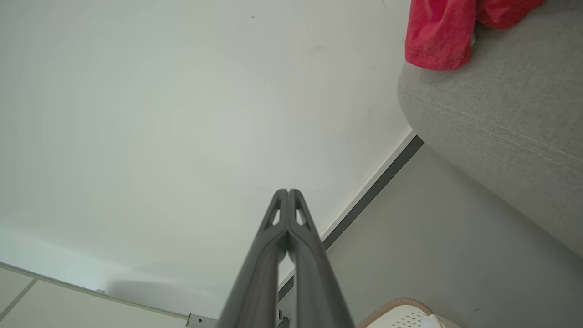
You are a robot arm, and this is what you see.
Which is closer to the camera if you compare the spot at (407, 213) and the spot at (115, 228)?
the spot at (407, 213)

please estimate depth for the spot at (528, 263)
364 millimetres

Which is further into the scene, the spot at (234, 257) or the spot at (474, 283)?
the spot at (234, 257)

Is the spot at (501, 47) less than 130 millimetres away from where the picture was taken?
no

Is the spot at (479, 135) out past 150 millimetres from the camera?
yes

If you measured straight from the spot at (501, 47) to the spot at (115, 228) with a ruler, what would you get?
1059 millimetres

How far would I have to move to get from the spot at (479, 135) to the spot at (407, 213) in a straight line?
458 millimetres

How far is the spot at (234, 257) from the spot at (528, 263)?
841 millimetres

